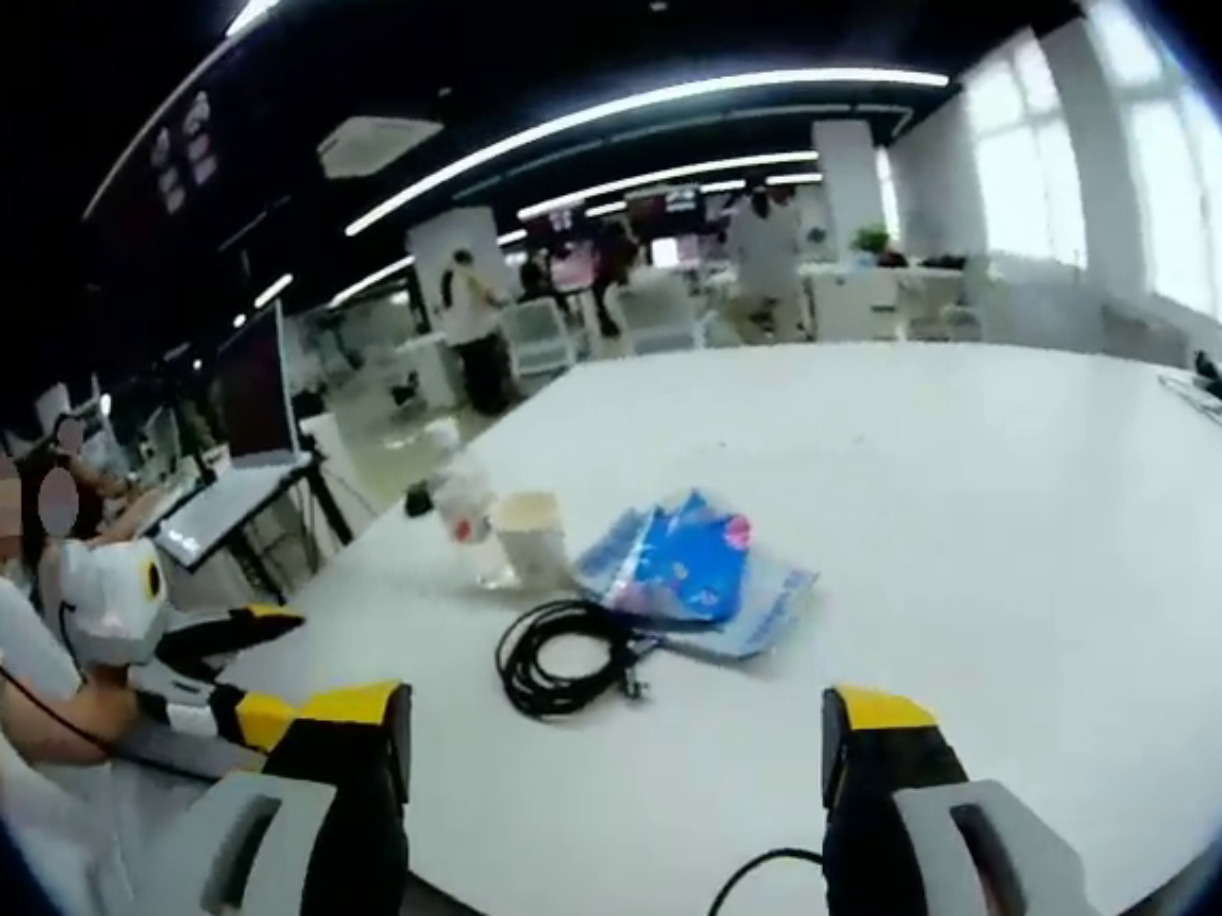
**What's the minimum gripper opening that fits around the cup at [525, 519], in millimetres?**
Approx. 56 millimetres.

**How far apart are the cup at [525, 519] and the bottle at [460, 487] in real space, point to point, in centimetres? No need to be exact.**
Approx. 7 centimetres.

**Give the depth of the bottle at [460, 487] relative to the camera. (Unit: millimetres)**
Approx. 400 millimetres.

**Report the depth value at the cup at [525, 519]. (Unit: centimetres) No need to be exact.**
Approx. 41 centimetres.

